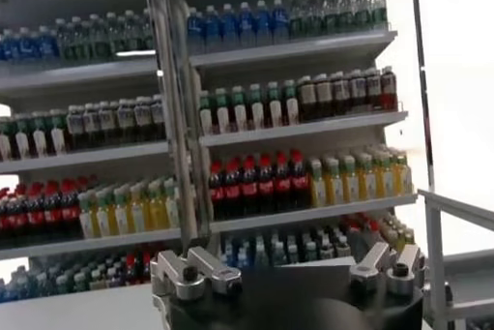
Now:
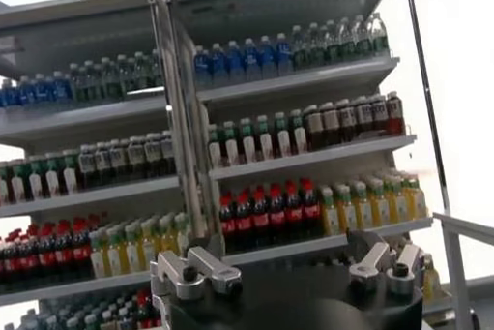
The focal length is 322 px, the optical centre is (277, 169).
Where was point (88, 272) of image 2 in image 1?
[77, 232]
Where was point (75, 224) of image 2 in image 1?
[64, 185]
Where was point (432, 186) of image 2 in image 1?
[419, 163]
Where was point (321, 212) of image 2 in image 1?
[309, 184]
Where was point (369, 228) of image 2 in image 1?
[355, 202]
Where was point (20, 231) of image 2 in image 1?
[8, 190]
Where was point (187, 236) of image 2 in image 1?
[175, 201]
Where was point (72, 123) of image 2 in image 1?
[60, 82]
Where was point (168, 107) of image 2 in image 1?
[159, 72]
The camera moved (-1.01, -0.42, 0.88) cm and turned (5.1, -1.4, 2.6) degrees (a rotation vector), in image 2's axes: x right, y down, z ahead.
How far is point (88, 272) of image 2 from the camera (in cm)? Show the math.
Match in image 1: (77, 232)
Lens distortion: small
Corrected for the turn = (77, 232) rotated by (-5.1, 1.4, -2.6) degrees = (87, 270)
Parallax in y = 270 - 272 = -2 px, too small to triangulate
Depth by eye ≈ 131.4 cm
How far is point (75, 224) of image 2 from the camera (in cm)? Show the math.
Match in image 1: (64, 185)
Lens distortion: small
Corrected for the turn = (64, 185) rotated by (-5.1, 1.4, -2.6) degrees = (75, 223)
Parallax in y = 223 - 224 = -1 px, too small to triangulate
Depth by eye ≈ 141.3 cm
